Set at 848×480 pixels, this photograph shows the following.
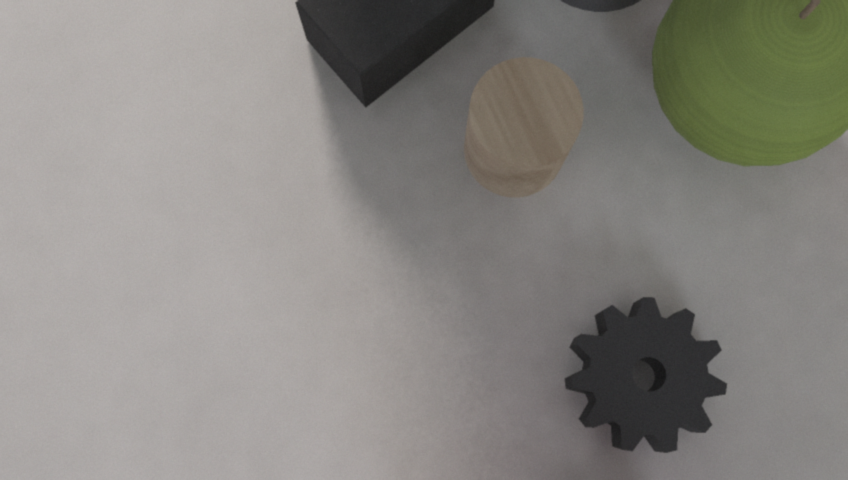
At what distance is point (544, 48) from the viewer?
1.189 feet

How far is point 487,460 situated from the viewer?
0.330 m

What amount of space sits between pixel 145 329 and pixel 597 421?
0.561 ft

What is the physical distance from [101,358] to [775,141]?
255mm

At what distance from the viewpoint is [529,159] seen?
307 millimetres

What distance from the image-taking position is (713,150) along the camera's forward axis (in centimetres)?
32.0

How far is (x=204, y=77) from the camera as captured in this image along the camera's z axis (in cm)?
36.0

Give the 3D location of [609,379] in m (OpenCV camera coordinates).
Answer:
(0.066, 0.050, 0.319)

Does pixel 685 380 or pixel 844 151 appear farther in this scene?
pixel 844 151

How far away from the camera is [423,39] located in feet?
1.112

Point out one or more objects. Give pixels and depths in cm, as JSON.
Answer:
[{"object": "cylinder", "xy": [521, 126], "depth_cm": 30.9}]

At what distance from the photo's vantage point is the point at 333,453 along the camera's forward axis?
33.1cm

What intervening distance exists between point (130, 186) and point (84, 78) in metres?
0.050

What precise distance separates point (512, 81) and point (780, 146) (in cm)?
9.4

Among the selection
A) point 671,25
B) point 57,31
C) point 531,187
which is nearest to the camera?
point 671,25

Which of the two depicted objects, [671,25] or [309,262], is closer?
[671,25]

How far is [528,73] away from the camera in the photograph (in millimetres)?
313

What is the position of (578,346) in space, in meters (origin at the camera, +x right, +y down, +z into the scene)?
(0.056, 0.038, 0.323)
